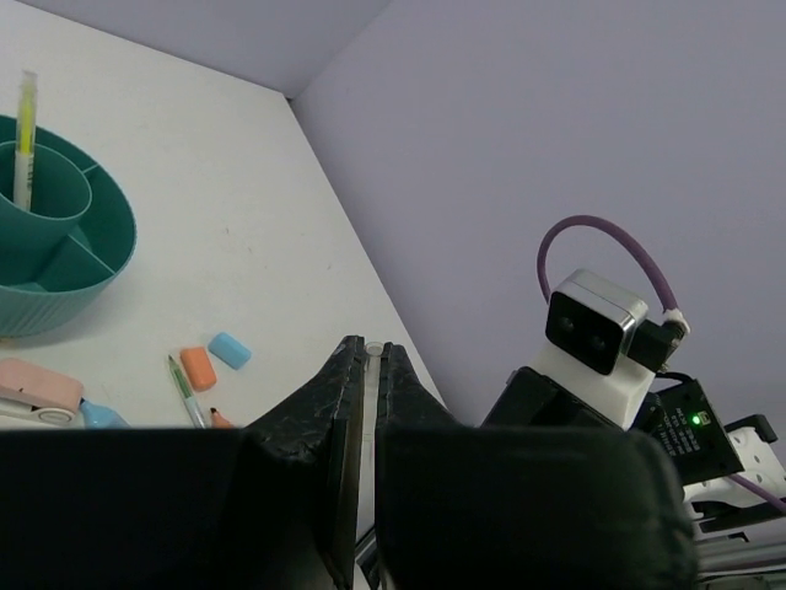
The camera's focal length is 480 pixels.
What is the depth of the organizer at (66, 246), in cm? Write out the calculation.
Real size ≈ 14.2 cm
Edges: (68, 141), (68, 320)
Size in the image = 320 − 141 = 179 px
Distance = focal length × real size / size in the image = 480 × 14.2 / 179 = 38.1 cm
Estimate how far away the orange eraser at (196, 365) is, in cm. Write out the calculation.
Real size ≈ 4.4 cm
Edges: (190, 348), (206, 389)
Size in the image = √((206 − 190)² + (389 − 348)²) = 44 px
Distance = focal length × real size / size in the image = 480 × 4.4 / 44 = 48.0 cm
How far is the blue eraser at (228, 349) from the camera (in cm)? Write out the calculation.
Real size ≈ 4.2 cm
Edges: (213, 338), (246, 362)
Size in the image = √((246 − 213)² + (362 − 338)²) = 41 px
Distance = focal length × real size / size in the image = 480 × 4.2 / 41 = 49.2 cm
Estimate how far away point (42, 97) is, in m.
0.490
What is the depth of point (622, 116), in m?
0.678
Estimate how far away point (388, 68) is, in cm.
83.7
